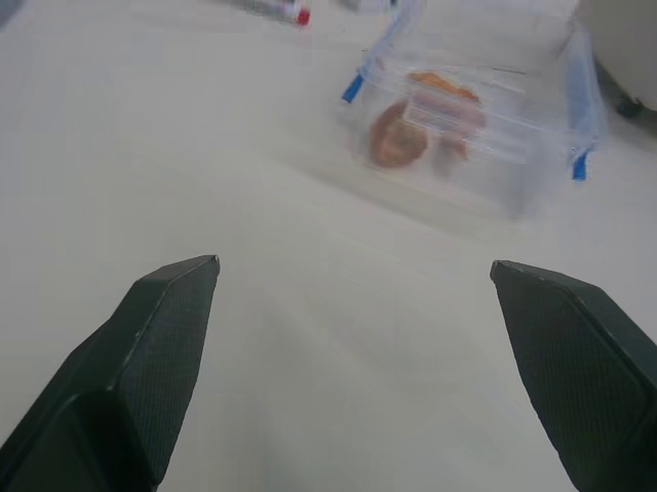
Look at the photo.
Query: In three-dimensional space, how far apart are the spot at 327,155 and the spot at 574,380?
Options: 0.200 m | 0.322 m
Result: 0.200 m
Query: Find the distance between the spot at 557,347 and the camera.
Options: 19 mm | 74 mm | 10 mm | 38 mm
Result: 74 mm
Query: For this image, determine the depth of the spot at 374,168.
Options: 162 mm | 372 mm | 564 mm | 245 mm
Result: 245 mm
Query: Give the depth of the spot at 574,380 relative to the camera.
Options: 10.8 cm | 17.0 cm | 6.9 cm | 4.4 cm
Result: 6.9 cm
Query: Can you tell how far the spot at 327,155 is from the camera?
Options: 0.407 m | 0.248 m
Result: 0.248 m
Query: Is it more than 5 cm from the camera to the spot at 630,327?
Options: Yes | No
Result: Yes
